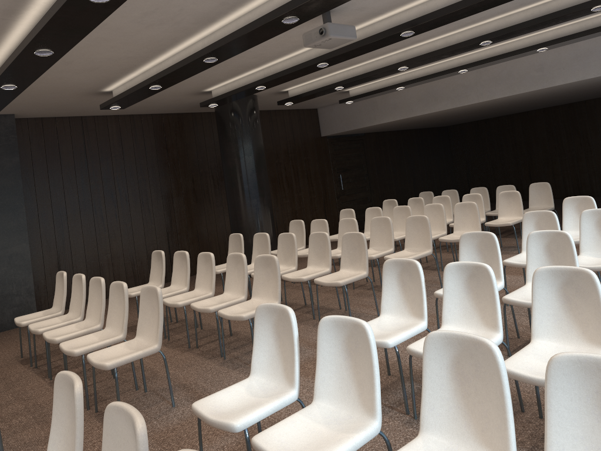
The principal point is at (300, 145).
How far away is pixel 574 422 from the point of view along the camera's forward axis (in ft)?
5.76

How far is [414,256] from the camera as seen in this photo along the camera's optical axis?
20.1ft

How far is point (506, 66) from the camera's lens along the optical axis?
8.92 meters

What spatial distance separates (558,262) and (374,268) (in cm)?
418

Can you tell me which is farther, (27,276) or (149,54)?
(27,276)

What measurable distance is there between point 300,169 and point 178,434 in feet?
28.2

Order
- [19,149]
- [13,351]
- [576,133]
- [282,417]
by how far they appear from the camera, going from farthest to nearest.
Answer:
1. [576,133]
2. [19,149]
3. [13,351]
4. [282,417]

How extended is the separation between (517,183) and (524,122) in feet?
5.69

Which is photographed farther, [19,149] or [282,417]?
[19,149]

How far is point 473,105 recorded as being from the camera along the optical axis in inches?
386

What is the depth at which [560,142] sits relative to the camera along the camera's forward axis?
44.5 feet

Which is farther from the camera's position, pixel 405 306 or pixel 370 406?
pixel 405 306

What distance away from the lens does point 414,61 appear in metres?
7.05

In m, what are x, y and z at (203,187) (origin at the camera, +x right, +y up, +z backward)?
(-1.92, -0.82, -10.24)

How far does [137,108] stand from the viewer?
896 cm

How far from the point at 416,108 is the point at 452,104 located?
824 millimetres

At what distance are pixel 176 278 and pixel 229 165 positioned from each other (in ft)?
9.42

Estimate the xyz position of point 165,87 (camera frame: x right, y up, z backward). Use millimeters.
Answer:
(-1670, 718, -6350)

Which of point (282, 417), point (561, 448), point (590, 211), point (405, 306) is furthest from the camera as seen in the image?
point (590, 211)

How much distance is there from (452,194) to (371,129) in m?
2.95

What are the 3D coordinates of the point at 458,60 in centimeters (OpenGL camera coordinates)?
(259, 141, -845)

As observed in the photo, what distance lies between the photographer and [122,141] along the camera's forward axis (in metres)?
9.30

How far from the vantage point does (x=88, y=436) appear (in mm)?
3673
